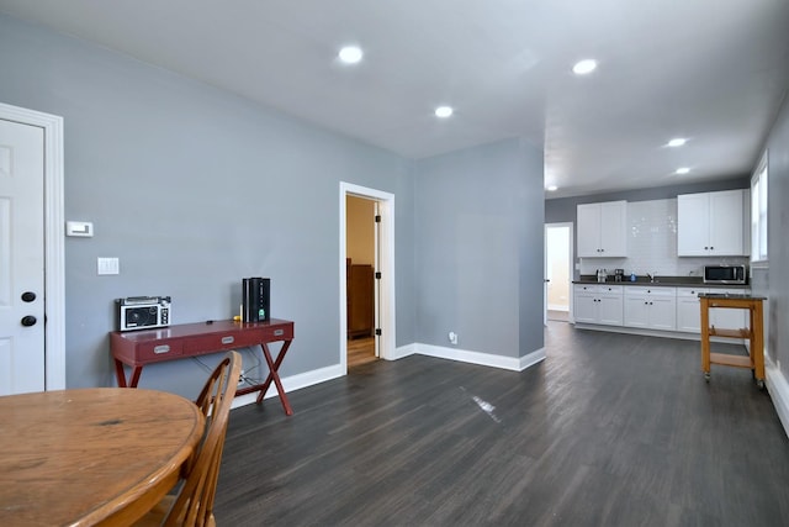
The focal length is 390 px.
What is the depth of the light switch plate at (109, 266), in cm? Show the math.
Edge pixels: (96, 265), (120, 265)
Actual size: about 15.7 cm
Apparent size = 120 - 96 = 24 px
Depth = focal length * actual size / apparent size = 390 * 15.7 / 24 = 255.1 cm
